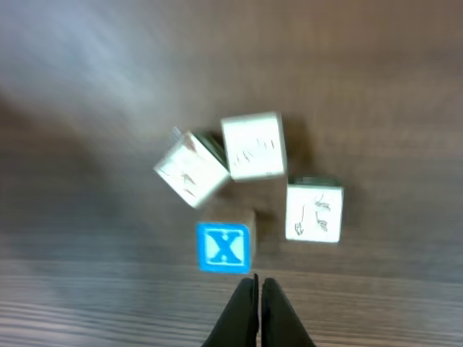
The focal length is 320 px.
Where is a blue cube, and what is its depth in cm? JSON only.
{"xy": [224, 240], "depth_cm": 17.5}
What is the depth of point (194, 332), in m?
0.23
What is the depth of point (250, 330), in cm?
6.4
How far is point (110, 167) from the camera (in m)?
0.21
